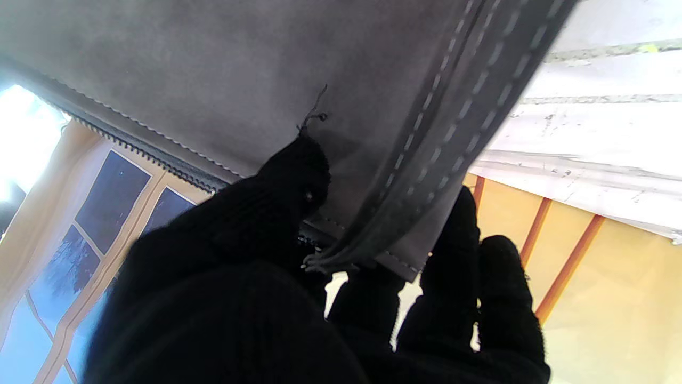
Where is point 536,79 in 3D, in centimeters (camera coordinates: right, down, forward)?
(15.0, -8.8, 21.9)

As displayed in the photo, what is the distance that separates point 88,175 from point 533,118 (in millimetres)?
1032

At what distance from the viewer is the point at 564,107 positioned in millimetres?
233

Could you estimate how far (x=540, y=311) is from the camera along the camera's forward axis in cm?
35.1

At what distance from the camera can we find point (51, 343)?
63.5cm

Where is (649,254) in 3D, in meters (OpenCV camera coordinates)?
(0.375, 0.072, 0.344)

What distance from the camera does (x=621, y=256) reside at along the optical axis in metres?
0.352

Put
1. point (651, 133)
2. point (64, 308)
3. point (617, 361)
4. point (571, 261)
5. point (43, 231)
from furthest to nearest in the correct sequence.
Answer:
point (43, 231) > point (64, 308) > point (571, 261) > point (617, 361) > point (651, 133)

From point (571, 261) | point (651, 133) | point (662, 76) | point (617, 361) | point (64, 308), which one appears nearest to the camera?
point (662, 76)

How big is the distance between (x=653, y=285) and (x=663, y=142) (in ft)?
0.719

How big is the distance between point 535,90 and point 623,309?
0.291 m

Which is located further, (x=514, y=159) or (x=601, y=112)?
(x=514, y=159)

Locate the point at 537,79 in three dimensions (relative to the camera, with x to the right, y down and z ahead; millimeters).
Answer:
(151, -88, 219)

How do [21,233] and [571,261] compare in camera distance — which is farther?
[21,233]

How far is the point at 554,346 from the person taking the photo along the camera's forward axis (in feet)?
1.093

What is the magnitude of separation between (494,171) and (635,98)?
22.0cm

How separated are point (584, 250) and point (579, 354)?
0.124 meters

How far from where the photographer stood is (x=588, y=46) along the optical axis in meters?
0.175

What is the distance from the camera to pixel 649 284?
331mm

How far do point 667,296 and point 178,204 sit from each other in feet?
2.597

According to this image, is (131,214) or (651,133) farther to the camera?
(131,214)

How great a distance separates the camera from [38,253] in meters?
0.774

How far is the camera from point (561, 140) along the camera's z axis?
276mm
